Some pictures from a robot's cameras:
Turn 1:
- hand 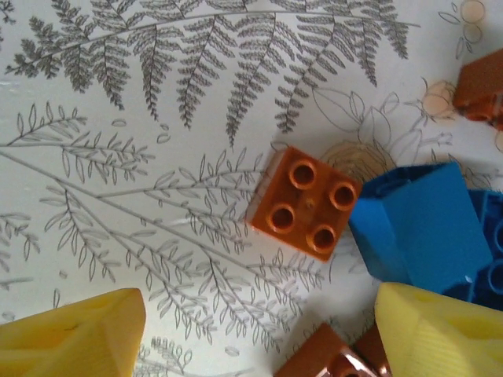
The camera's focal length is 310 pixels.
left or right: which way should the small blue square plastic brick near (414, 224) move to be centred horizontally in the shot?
left

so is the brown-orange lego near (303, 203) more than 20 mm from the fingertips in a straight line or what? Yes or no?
yes

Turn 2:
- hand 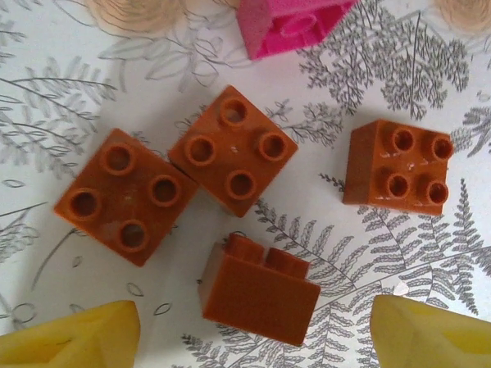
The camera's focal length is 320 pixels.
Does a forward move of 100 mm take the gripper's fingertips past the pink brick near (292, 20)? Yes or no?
yes

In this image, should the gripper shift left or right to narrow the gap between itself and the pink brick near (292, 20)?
right

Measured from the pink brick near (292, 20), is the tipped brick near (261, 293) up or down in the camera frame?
down

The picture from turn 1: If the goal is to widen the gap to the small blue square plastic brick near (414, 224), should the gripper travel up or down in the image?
down

